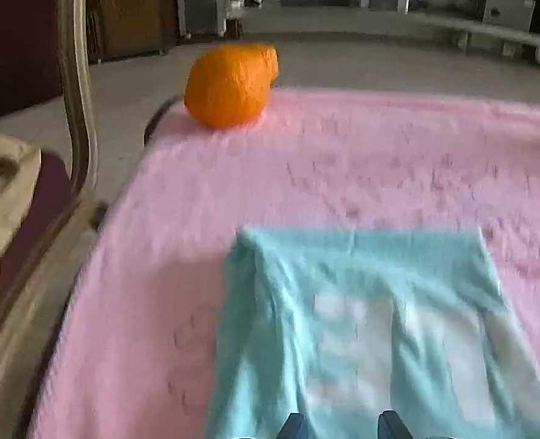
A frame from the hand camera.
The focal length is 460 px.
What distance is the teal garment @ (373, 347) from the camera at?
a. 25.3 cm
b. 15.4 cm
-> a. 25.3 cm
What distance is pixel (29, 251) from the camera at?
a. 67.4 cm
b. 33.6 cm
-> b. 33.6 cm
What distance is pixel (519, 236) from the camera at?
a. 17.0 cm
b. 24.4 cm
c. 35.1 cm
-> c. 35.1 cm
